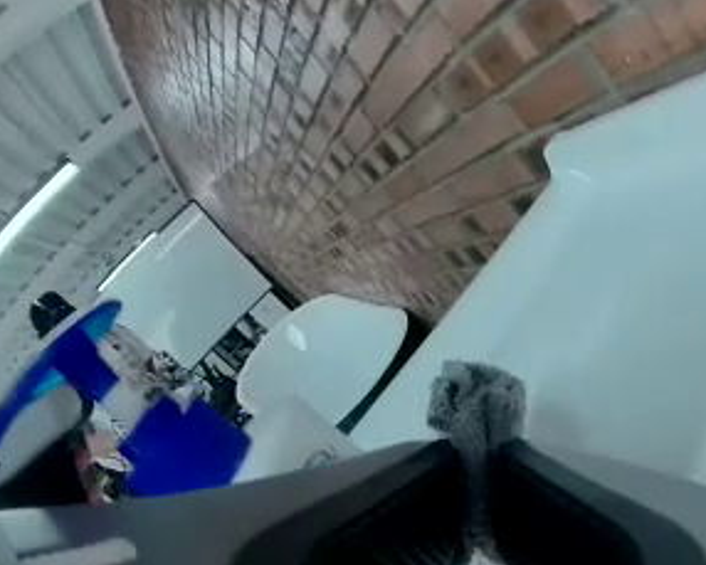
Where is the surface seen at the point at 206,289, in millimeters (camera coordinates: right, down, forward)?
(-1056, 58, 2788)

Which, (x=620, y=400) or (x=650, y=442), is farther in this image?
(x=620, y=400)

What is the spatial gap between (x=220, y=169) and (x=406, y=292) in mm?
1171

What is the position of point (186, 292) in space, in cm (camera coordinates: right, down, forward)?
(-118.6, 7.5, 274.6)

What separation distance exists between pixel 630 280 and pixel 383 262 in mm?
874

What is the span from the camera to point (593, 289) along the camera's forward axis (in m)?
0.209

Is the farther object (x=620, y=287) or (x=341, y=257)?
(x=341, y=257)

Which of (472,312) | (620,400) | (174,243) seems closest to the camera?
(620,400)

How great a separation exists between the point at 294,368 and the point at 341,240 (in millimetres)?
839

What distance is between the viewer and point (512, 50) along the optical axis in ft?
0.987

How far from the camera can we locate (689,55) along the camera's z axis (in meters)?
0.172

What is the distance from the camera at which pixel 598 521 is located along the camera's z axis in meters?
0.052

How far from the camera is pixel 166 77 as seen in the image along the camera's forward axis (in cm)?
138.3

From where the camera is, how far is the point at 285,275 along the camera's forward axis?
2877 mm

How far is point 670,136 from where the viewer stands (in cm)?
20.2

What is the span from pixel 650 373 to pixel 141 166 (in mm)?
4855

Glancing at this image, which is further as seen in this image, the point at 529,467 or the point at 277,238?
the point at 277,238

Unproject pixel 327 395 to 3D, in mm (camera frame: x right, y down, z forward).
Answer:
(-102, 402, 1357)

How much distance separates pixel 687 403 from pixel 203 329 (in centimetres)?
296.3

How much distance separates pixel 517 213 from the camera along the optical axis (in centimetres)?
47.9

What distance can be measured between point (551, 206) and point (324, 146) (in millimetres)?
578

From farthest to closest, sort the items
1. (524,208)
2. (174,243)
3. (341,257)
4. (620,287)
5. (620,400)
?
(174,243) > (341,257) > (524,208) > (620,287) > (620,400)

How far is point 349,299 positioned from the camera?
172.9 cm
